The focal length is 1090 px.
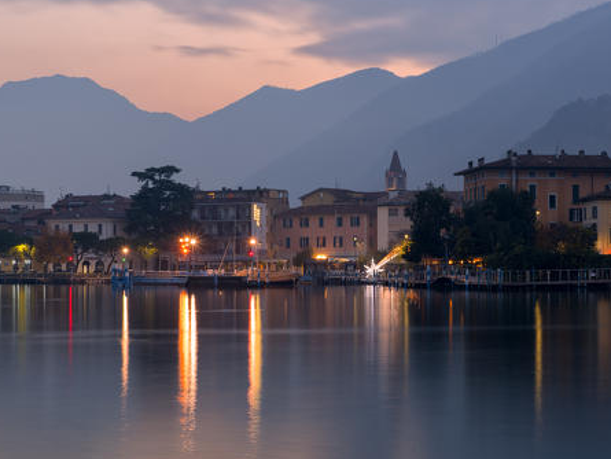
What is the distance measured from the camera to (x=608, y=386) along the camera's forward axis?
85.0 ft

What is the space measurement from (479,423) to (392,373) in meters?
8.80

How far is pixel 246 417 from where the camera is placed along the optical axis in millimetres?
22293

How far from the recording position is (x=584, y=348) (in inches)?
1389

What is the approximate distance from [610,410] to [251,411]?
24.4ft

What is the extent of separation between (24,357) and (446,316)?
25271 millimetres

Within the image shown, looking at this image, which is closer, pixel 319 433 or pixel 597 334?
pixel 319 433

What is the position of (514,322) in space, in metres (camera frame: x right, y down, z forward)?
(9.29, 4.13, 48.57)

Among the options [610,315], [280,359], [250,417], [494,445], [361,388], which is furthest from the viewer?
[610,315]

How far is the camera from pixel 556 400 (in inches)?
933

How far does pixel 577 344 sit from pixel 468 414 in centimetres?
1570

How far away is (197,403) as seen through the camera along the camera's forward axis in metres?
24.1

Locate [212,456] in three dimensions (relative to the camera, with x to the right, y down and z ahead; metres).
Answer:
(-1.53, 3.73, 18.05)

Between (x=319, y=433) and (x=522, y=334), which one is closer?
(x=319, y=433)

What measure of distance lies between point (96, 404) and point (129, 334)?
21489mm

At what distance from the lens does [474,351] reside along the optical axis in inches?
1392

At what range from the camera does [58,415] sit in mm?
22970

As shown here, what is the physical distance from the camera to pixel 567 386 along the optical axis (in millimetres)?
25905

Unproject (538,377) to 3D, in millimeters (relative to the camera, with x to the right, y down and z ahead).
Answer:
(5960, 3770, 27865)

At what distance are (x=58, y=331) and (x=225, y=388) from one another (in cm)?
2301

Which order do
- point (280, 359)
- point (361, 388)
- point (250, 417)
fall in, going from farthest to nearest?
point (280, 359)
point (361, 388)
point (250, 417)

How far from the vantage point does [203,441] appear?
19335 millimetres

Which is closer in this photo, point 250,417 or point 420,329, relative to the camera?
point 250,417
